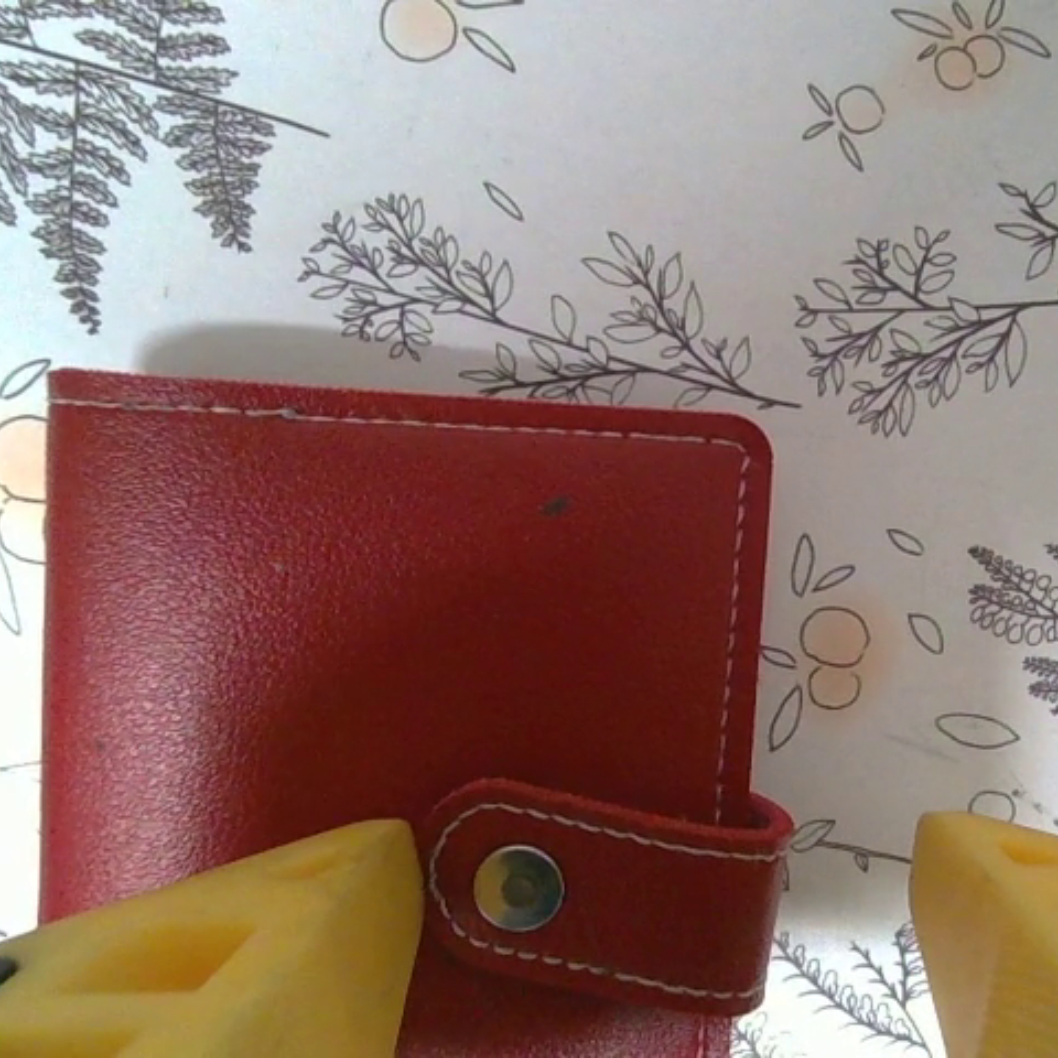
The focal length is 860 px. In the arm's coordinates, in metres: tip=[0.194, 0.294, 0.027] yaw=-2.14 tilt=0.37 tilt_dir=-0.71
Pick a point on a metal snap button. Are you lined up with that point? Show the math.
Metal snap button: pixel (523, 887)
Spot straight below the gripper: (667, 856)
Offset right in the picture: about -0.015 m
Offset up in the picture: about 0.001 m
Picture right, in the arm's axes = (cos(yaw), sin(yaw)) = (cos(-2.14), sin(-2.14)) = (-0.539, -0.842)
Picture up, in the arm's axes = (-sin(yaw), cos(yaw)) = (0.842, -0.539)
Move = offset right * picture right + offset up * picture up = -0.015 * (-0.539, -0.842) + 0.001 * (0.842, -0.539) = (0.009, 0.012) m
Target = tip + move = (0.194, 0.294) + (0.009, 0.012) = (0.203, 0.306) m
Distance to move = sqrt(0.009^2 + 0.012^2) = 0.015 m
Lined up (within 0.02 m)? 0.015 < 0.02, so yes
